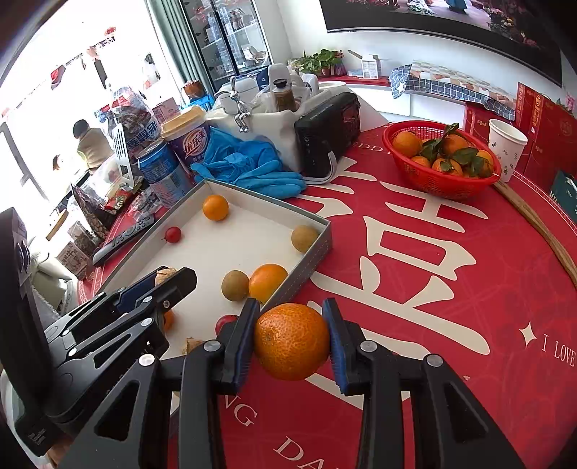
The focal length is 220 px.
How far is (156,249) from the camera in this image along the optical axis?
0.271 metres

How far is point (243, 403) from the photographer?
0.143 meters

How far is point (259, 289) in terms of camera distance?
6.84 inches

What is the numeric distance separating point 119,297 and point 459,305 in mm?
278

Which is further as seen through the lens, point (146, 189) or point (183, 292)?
point (146, 189)

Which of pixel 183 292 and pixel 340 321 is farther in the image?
pixel 183 292

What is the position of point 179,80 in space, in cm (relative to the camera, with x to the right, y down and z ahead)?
(-119.8, -178.0, 166.6)

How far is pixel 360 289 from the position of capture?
185 mm

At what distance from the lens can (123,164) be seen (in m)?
0.343

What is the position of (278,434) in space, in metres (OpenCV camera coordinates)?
(-0.009, 0.140, 0.122)

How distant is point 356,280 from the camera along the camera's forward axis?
0.192 meters

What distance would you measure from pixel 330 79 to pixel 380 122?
1.420 m

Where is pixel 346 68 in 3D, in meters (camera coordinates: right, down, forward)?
(0.449, -1.448, 1.334)

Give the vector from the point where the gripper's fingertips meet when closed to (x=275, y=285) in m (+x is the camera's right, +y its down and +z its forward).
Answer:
(-0.013, -0.006, 0.044)

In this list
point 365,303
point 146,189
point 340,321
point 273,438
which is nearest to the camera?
point 340,321

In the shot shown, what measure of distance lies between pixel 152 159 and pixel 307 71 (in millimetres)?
1784

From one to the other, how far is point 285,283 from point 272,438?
0.125 m

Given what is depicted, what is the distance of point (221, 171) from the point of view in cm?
31.5

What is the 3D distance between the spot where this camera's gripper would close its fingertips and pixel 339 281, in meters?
0.079

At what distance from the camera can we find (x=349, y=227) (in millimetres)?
231

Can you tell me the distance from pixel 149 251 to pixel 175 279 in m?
0.169

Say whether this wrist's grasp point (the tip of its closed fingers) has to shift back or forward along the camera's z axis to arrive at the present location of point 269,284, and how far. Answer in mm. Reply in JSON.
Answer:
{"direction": "forward", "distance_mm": 43}

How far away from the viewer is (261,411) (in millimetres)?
137

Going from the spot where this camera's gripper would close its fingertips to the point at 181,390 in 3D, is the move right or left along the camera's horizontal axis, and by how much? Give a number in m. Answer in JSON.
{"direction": "left", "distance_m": 0.034}

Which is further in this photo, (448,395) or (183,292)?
(183,292)

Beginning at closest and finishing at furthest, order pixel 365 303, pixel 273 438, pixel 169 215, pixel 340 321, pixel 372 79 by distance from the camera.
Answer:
1. pixel 340 321
2. pixel 273 438
3. pixel 365 303
4. pixel 169 215
5. pixel 372 79

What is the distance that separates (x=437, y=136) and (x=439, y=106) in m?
1.254
